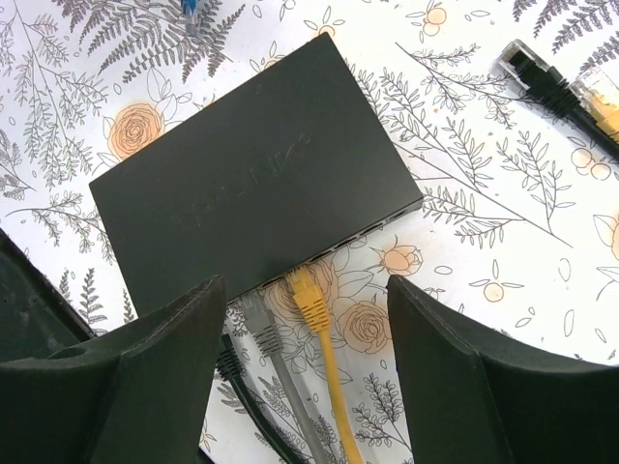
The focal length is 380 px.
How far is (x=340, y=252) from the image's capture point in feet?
0.670

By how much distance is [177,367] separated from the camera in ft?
0.309

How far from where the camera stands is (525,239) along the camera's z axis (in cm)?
18.3

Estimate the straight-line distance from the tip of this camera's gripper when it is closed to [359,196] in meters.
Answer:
0.054

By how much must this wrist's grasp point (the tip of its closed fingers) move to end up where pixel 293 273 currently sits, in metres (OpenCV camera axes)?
(-0.007, -0.001, 0.042)

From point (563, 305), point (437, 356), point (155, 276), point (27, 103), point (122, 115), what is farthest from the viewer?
point (27, 103)

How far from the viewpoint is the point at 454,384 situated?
0.264 feet

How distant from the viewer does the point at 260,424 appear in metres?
0.198

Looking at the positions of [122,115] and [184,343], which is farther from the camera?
[122,115]

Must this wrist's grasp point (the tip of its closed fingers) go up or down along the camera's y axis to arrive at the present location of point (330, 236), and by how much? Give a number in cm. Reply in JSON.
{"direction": "up", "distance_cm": 1.9}

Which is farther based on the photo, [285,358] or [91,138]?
[91,138]

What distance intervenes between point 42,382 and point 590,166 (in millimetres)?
220

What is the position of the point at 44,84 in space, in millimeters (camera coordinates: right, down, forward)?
(-188, -108, 267)

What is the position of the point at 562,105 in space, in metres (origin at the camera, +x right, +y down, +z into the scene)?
(0.119, -0.061, 0.177)

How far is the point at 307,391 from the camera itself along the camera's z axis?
0.661 feet

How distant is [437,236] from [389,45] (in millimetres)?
109

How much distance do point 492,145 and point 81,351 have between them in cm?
19.3

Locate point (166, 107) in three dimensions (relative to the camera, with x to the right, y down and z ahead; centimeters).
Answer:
(-9.1, -8.2, 24.0)

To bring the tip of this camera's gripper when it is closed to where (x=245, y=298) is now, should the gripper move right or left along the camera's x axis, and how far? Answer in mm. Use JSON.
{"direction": "left", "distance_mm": 32}

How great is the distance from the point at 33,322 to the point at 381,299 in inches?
9.12

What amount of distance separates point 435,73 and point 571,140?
74 mm

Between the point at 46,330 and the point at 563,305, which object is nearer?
the point at 563,305

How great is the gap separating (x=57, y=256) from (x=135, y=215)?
3.39 inches

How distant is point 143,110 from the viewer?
0.244 m

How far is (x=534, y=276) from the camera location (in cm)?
18.1

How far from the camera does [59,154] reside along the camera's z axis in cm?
25.7

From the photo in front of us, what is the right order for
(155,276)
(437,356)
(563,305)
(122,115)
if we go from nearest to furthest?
(437,356)
(563,305)
(155,276)
(122,115)
